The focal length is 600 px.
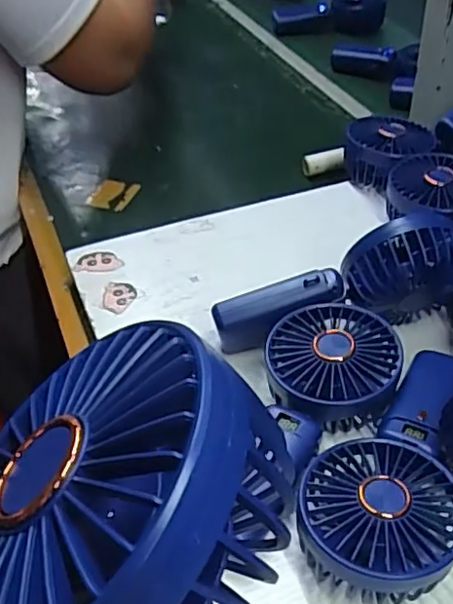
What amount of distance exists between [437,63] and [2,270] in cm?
51.7

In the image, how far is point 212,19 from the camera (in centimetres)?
109.0

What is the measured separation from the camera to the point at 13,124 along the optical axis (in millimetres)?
696

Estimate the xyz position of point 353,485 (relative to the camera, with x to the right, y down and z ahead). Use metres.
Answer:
(0.066, 0.095, 0.295)

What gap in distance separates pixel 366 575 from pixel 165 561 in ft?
0.66

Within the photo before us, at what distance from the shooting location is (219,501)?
0.10 m

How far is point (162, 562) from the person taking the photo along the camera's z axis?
3.65 inches

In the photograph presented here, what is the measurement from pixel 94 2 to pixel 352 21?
58.5 centimetres

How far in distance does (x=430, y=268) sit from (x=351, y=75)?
0.61 m

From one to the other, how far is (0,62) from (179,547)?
26.41 inches

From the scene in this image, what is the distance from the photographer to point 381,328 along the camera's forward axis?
38.7cm

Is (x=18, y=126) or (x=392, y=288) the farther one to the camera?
(x=18, y=126)

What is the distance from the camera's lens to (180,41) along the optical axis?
1033 mm

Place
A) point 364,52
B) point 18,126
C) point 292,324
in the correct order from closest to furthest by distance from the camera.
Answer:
point 292,324
point 18,126
point 364,52

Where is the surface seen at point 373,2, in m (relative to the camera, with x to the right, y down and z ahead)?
(0.252, -0.488, 1.086)

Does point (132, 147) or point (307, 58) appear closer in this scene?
point (132, 147)

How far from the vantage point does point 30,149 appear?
0.79 metres

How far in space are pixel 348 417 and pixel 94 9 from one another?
509mm

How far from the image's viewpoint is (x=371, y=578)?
0.26 meters

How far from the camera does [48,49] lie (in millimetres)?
652

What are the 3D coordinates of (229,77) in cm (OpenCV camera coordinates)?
(0.9, -30.6, 91.5)

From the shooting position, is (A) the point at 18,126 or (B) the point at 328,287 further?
(A) the point at 18,126

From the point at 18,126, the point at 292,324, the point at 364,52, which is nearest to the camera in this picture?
the point at 292,324
